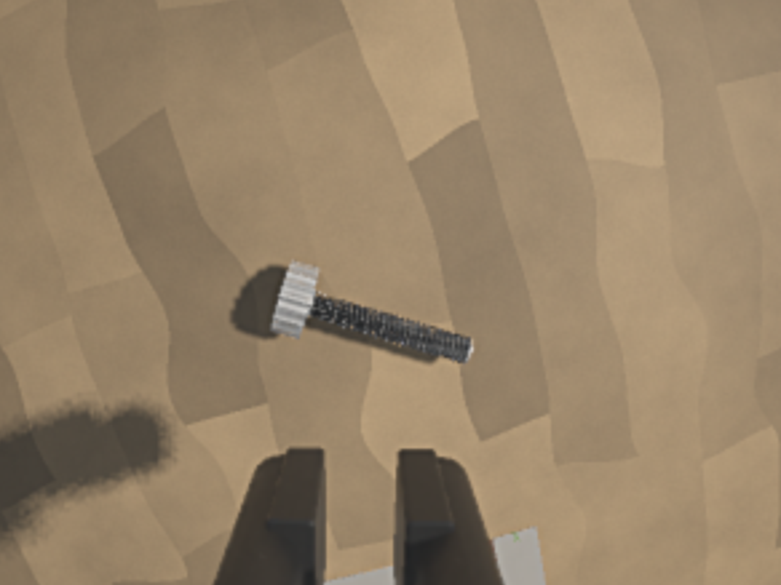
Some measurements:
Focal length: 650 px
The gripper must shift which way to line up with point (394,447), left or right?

Right.

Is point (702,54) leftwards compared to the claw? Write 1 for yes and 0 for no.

0

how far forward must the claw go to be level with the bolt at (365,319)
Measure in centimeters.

9.4 centimeters.

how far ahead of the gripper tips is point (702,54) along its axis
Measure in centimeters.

11.4 centimeters.

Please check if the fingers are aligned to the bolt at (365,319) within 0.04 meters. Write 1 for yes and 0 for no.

1

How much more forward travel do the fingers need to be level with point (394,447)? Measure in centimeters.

11.1 centimeters.

